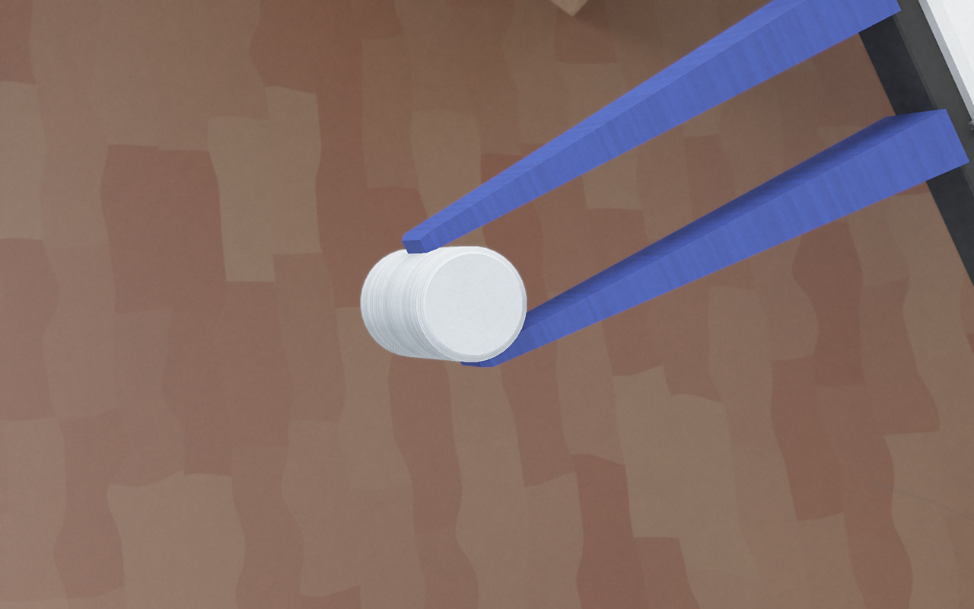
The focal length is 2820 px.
the cylinder at (444,304) camera range:
18.7 inches
nearer the camera, the point at (962,124) or the point at (345,91):
The point at (962,124)
camera depth of the point at (205,359):
26.3 inches
estimated depth of the point at (924,196):
28.4 inches
depth of the point at (460,416):
26.5 inches
distance camera to the point at (883,39):
20.5 inches
